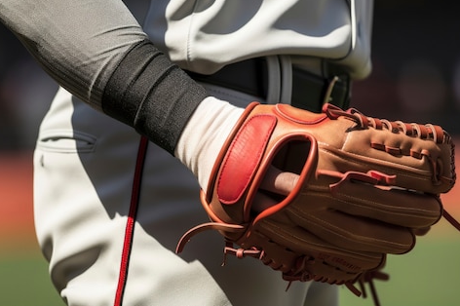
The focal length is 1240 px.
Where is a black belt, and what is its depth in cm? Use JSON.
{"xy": [301, 84], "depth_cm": 153.0}
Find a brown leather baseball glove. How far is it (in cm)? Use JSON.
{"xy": [327, 191], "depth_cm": 131.0}
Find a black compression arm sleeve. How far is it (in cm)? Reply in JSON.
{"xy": [88, 39], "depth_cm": 133.6}
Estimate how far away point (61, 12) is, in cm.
134.3
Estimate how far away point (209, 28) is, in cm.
145.2
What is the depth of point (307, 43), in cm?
149.5
